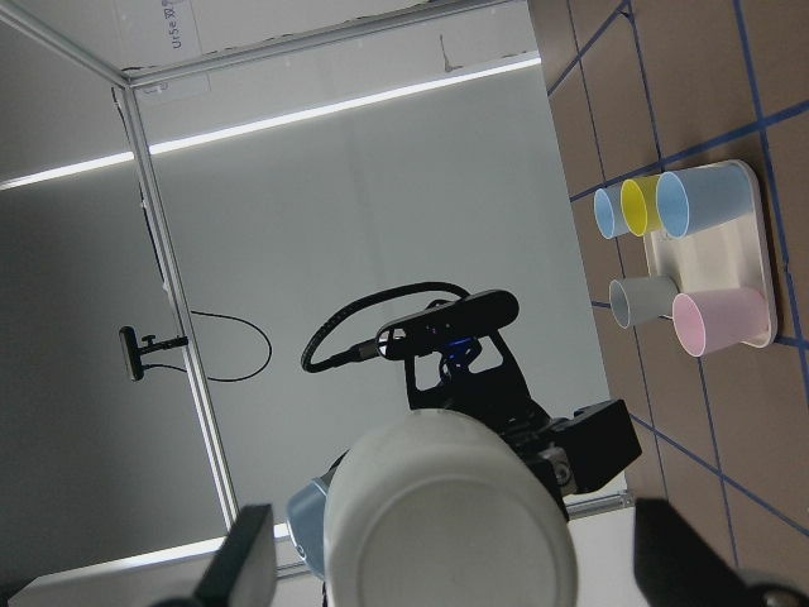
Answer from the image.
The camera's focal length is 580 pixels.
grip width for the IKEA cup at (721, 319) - 7 centimeters.
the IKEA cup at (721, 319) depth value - 65 centimeters.
